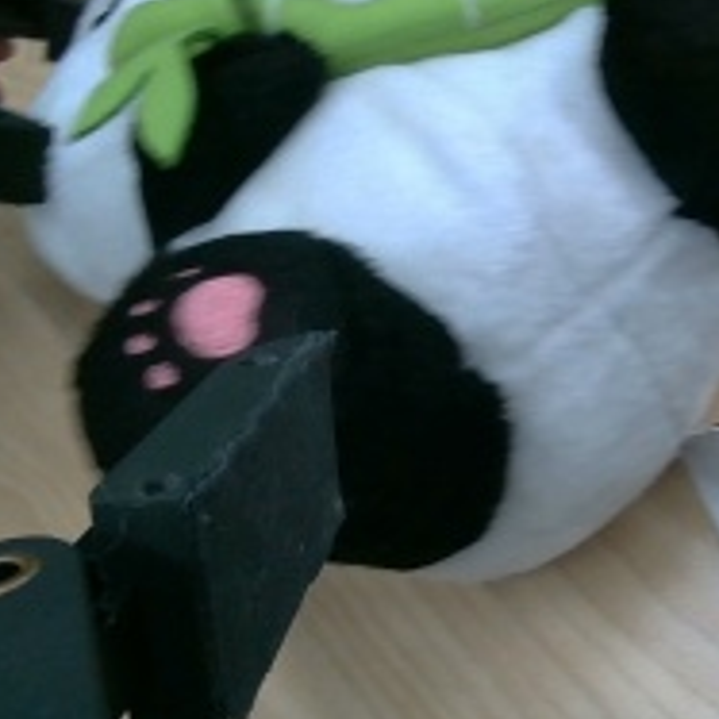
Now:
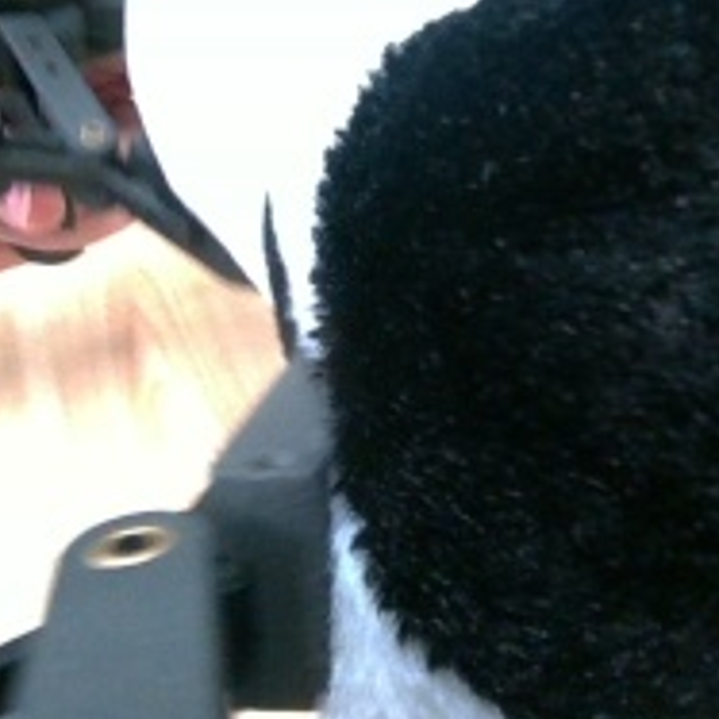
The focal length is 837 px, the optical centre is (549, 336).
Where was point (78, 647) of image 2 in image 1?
on the gripper
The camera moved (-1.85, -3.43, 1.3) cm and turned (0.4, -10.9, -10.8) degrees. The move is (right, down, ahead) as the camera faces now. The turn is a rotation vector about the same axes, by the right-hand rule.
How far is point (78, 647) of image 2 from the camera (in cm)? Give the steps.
Same point in image 1: it moves with the camera, so can't triangulate
Depth by eye ~ 5.8 cm
